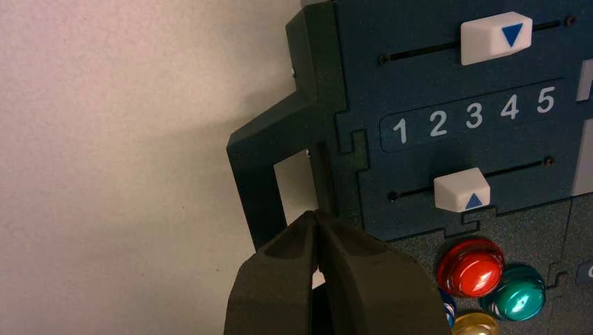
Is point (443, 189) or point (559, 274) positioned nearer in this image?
point (443, 189)

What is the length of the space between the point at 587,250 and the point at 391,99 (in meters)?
0.136

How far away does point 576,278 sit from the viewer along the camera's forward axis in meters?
0.156

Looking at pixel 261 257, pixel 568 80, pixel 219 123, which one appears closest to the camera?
pixel 261 257

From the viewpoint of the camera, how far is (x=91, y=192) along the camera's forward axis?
0.518 ft

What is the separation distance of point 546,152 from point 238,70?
13.8 centimetres

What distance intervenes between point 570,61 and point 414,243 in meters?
0.090

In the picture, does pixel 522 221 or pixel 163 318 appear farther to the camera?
pixel 163 318

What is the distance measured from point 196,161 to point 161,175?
2.0 centimetres

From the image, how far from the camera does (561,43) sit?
10.6 cm

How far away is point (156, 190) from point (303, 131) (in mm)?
100

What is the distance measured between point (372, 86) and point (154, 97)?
10.3cm

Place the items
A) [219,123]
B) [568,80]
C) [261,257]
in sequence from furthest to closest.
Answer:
[219,123]
[568,80]
[261,257]

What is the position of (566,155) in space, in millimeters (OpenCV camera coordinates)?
(113, -5, 125)

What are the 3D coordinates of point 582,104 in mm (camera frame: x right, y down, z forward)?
(112, -25, 117)

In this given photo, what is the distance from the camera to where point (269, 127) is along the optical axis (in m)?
0.104

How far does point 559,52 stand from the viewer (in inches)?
4.23

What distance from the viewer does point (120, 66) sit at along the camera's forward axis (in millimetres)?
137

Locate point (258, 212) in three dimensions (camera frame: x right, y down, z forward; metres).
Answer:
(-0.014, 0.017, 0.116)

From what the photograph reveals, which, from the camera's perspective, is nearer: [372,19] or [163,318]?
[372,19]

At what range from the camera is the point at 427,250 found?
0.445ft

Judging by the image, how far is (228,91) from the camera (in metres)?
0.147

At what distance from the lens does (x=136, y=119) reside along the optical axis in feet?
0.485
